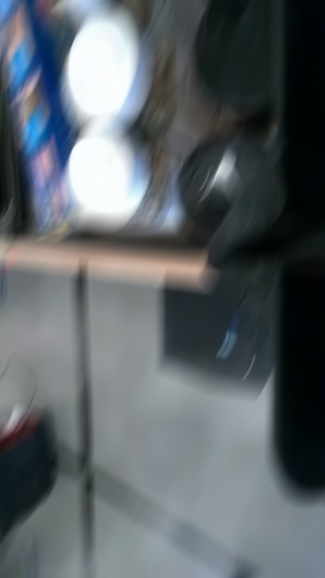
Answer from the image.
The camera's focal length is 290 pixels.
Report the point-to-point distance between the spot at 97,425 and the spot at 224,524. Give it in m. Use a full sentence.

The vector from the spot at 97,425 to the spot at 224,524 has a length of 0.79 metres.

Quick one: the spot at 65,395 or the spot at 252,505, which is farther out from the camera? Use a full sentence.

Comparing the spot at 65,395 and the spot at 252,505, the more distant object is the spot at 65,395.

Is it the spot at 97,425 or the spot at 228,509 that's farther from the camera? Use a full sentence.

Ranking the spot at 97,425 and the spot at 228,509 by depth, the farther comes out as the spot at 97,425.

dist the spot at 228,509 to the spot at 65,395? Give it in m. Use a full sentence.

The 3D distance between the spot at 228,509 and the spot at 65,395 comes to 1.07 metres.

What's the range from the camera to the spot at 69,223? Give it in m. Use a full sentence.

From where the picture was taken, the spot at 69,223 is about 0.31 metres away.

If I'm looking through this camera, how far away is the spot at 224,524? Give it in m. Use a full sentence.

Measured from the camera, the spot at 224,524 is 1.29 metres away.

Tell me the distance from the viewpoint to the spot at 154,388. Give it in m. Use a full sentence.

The camera sees the spot at 154,388 at a depth of 1.39 metres.

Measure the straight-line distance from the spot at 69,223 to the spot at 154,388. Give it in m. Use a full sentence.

The spot at 154,388 lies at a distance from the spot at 69,223 of about 1.20 metres.

